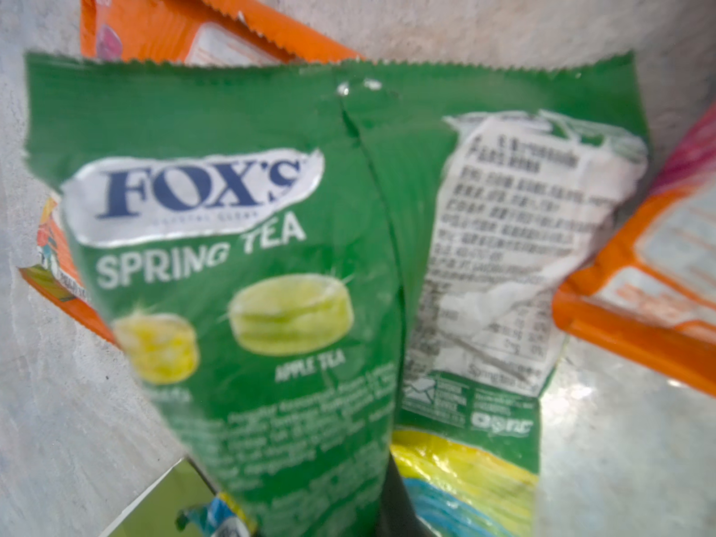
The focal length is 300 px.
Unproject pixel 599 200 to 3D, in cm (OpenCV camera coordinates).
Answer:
(5.2, -1.4, 6.9)

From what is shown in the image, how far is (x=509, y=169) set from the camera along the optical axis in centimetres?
6.3

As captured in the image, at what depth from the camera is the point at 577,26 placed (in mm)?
84

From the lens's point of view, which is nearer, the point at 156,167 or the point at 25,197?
the point at 156,167

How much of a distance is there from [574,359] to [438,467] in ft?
0.19

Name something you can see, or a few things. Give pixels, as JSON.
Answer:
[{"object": "green candy packet", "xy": [247, 261]}]

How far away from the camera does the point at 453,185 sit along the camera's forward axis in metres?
0.06

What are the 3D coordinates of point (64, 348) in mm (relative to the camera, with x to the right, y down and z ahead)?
(-208, 53, 198)

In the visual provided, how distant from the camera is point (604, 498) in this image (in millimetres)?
114

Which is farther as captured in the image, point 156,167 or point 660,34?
point 660,34

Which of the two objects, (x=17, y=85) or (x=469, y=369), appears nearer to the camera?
(x=469, y=369)

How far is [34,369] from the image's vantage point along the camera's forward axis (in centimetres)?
21.9

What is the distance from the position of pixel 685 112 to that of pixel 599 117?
2.8 centimetres

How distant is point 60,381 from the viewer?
0.690 feet

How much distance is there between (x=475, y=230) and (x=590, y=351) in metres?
0.07

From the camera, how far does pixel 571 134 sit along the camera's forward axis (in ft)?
0.22

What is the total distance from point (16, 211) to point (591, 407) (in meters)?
0.32

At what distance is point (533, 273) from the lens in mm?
73
